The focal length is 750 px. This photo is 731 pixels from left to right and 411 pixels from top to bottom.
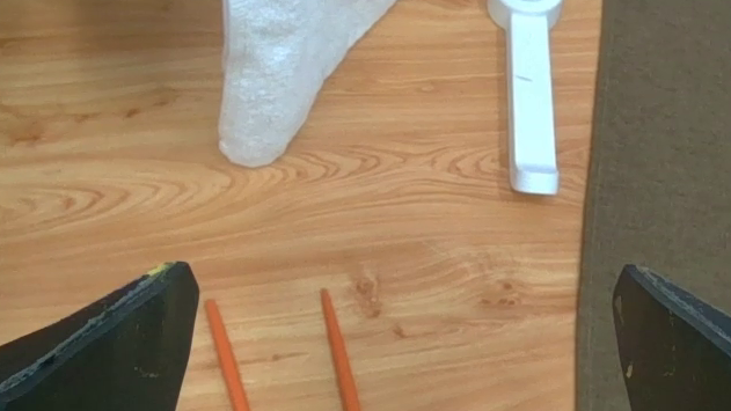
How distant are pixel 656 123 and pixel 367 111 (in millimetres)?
220

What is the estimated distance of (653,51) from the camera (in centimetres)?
59.4

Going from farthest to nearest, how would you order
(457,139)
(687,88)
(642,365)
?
1. (687,88)
2. (457,139)
3. (642,365)

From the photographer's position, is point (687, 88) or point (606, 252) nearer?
point (606, 252)

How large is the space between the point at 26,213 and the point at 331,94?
21.9 cm

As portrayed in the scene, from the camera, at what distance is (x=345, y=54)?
1.862 ft

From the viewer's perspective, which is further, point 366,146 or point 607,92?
point 607,92

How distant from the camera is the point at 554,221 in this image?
0.513 m

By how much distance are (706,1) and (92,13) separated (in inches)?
19.76

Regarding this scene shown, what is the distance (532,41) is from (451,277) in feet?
0.659

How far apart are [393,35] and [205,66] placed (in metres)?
0.144

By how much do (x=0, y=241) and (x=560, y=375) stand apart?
358 mm

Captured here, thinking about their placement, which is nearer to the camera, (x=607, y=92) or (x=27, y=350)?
(x=27, y=350)

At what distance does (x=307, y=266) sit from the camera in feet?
1.595

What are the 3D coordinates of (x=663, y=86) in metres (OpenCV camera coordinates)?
(0.235, -0.094, 0.579)

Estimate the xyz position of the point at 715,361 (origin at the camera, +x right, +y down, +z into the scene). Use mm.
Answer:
(47, 21, 99)

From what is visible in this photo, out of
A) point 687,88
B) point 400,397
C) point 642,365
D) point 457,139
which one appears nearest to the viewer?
point 642,365

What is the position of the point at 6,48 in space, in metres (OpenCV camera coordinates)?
(-0.258, -0.114, 0.551)

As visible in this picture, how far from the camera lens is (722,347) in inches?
3.87

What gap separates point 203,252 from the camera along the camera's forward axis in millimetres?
486

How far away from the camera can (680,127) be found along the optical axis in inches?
22.02

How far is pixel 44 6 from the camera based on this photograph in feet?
1.876

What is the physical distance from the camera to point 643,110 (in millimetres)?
566
